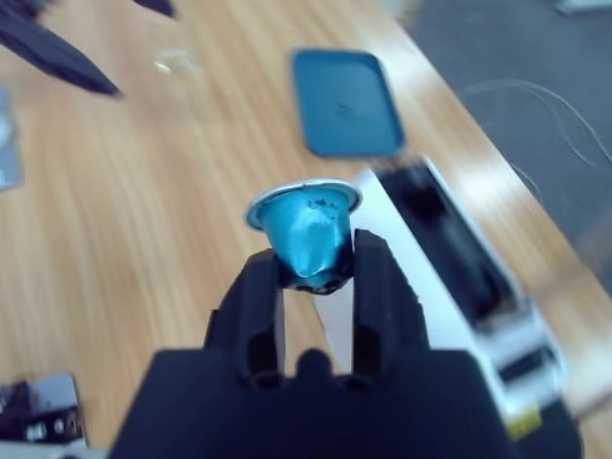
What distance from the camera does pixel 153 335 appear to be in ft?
1.37

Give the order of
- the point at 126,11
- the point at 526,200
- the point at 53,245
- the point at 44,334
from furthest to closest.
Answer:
the point at 126,11
the point at 526,200
the point at 53,245
the point at 44,334

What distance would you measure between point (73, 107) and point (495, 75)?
2.07 metres

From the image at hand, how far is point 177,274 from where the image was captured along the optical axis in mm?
458

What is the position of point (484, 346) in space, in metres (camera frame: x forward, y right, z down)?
(0.235, 0.117, 0.077)

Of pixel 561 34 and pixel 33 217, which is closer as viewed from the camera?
pixel 33 217

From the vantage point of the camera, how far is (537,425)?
0.26 metres

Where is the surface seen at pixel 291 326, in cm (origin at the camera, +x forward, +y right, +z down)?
(44.4, -1.8, 11.8)

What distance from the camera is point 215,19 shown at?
71.1 cm

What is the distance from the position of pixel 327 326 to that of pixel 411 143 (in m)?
0.36

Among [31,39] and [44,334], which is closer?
[31,39]

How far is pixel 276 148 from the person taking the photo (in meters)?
0.58

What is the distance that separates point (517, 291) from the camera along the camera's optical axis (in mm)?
259

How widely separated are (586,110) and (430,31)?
929mm

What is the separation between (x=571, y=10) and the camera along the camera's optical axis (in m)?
2.41

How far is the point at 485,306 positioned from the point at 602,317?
409 millimetres

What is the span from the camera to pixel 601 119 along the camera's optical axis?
197.6cm

